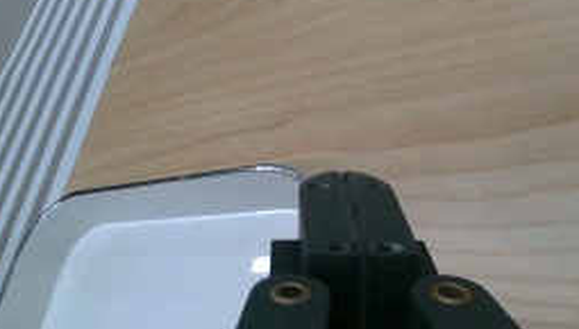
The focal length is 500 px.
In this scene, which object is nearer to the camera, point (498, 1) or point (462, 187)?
point (462, 187)

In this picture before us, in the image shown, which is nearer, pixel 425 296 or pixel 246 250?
pixel 425 296

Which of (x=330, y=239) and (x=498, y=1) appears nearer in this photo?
(x=330, y=239)

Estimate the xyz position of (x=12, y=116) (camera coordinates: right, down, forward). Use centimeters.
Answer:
(-19.6, -3.4, 35.4)

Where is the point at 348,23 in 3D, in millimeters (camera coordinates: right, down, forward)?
(26, -60, 214)

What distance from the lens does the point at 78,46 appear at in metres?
0.349

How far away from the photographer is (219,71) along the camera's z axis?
0.248 m

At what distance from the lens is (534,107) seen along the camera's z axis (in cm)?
15.2

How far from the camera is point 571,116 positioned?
5.70 inches

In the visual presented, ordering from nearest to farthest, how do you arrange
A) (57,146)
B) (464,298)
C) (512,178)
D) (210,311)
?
(464,298)
(512,178)
(210,311)
(57,146)

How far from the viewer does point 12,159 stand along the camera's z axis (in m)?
0.324

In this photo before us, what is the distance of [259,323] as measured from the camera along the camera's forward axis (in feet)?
0.205

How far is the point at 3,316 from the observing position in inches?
7.98

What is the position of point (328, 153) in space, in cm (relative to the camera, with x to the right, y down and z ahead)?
(1.5, -0.4, 18.8)

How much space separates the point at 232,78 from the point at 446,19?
102 mm

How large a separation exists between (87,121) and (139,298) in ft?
0.459

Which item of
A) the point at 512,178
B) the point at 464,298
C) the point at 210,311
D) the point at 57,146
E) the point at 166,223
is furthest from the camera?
the point at 57,146

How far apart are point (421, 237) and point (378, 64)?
7.5 centimetres

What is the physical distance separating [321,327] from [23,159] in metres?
0.309

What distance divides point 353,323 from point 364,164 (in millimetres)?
104

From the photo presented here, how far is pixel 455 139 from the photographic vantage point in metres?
0.162

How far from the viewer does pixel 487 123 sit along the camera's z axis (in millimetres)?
158
